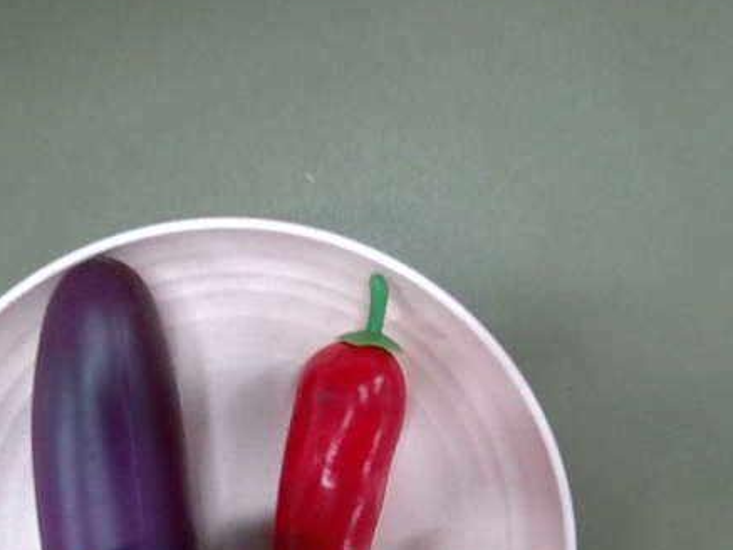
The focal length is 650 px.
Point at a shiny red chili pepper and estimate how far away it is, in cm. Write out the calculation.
Pixel: (349, 409)
Opposite edges: (279, 496), (379, 509)
Span in the image = √((379 − 279)² + (509 − 496)²) = 101 px
Physical span ≈ 2.9 cm
Distance = focal length × physical span ÷ span in the image = 650 × 2.9 ÷ 101 = 18.7 cm
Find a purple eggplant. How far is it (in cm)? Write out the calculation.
Pixel: (106, 423)
Opposite edges: (38, 512), (186, 491)
Span in the image = √((186 − 38)² + (512 − 491)²) = 149 px
Physical span ≈ 3.8 cm
Distance = focal length × physical span ÷ span in the image = 650 × 3.8 ÷ 149 = 16.6 cm
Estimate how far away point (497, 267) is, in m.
0.207
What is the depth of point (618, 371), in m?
0.210
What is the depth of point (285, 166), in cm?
20.4
